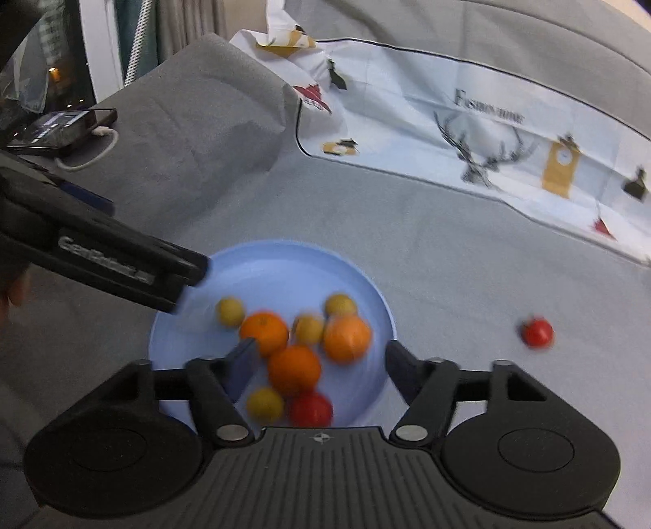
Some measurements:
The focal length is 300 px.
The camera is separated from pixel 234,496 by 39 mm.
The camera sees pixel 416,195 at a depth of 397 mm.
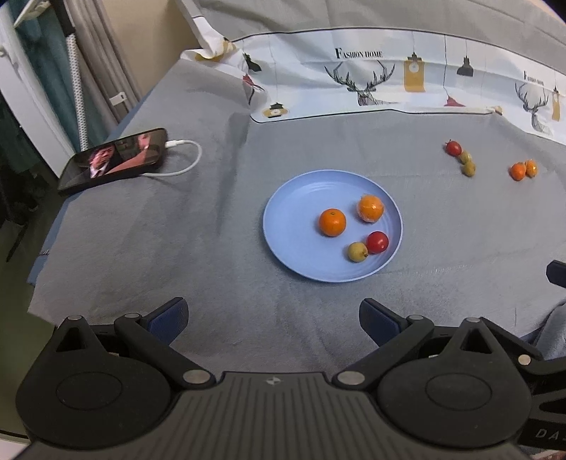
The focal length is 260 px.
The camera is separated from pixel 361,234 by 357 mm.
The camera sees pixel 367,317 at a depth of 127 mm.
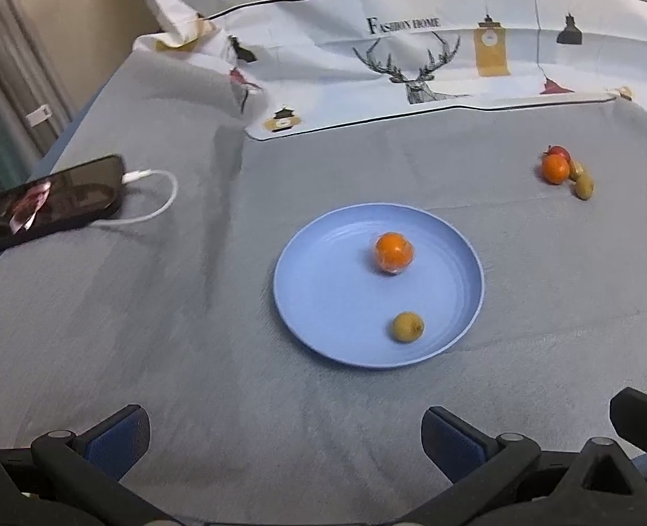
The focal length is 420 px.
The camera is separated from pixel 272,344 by 367 mm.
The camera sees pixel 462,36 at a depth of 623 mm.
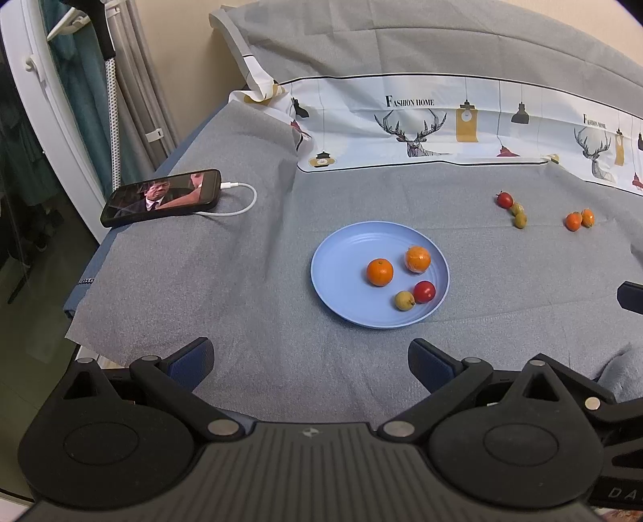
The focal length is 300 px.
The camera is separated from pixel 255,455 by 51 mm.
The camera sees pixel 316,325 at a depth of 382 mm.
